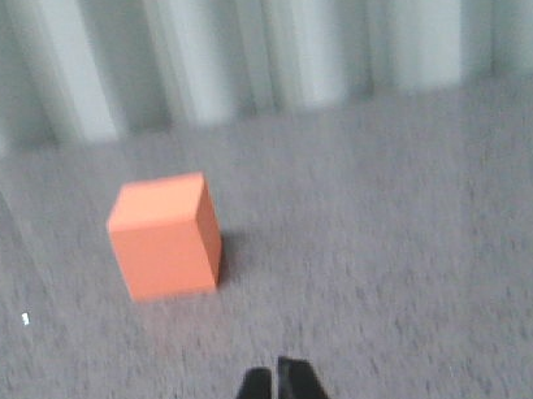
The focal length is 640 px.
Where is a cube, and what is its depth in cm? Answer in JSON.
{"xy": [163, 229], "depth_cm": 41.4}
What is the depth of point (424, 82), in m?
0.721
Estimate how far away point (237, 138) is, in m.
0.669
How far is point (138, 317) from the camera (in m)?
0.430
